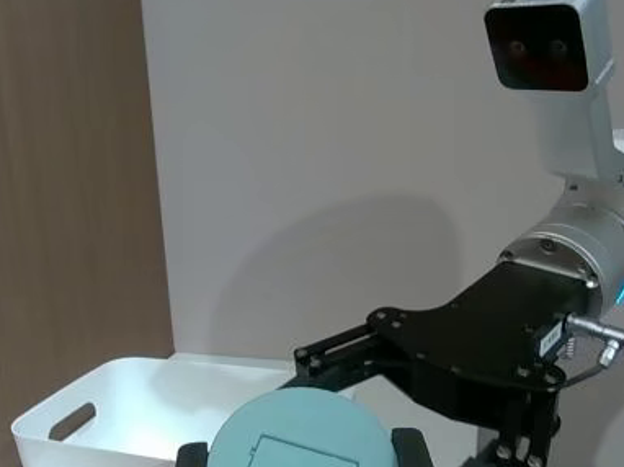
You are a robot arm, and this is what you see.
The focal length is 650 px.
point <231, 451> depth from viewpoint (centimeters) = 16.5
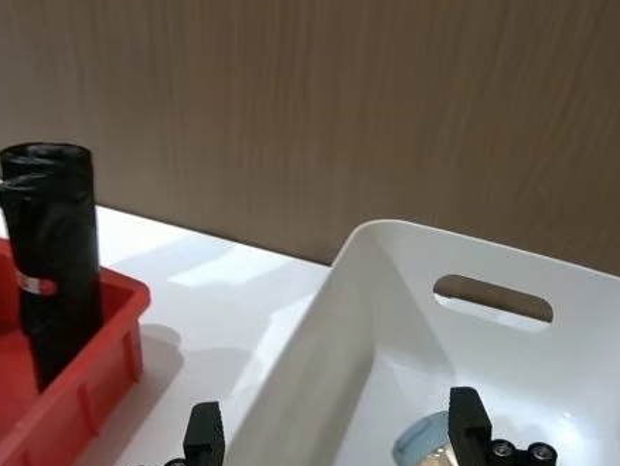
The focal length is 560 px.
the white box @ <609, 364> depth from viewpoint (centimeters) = 34.5
